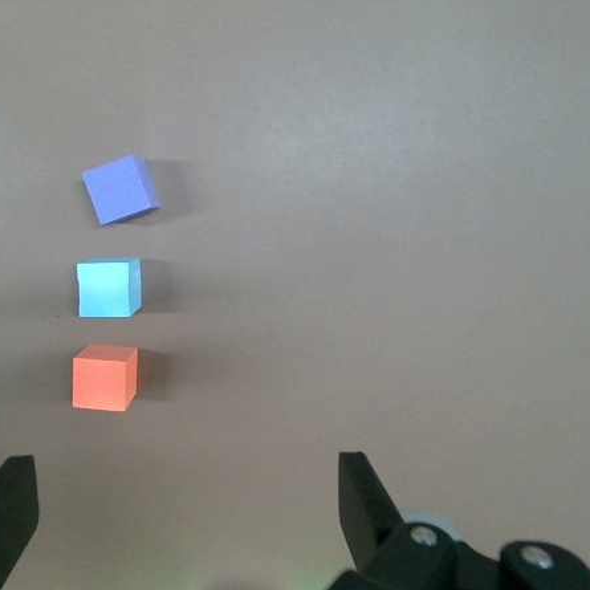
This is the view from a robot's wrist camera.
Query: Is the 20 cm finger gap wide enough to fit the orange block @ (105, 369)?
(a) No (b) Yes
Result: b
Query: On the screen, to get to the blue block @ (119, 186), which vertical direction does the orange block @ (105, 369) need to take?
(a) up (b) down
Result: a
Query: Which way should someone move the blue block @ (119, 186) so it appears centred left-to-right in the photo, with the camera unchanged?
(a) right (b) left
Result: a
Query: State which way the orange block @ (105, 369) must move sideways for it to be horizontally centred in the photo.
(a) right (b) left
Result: a
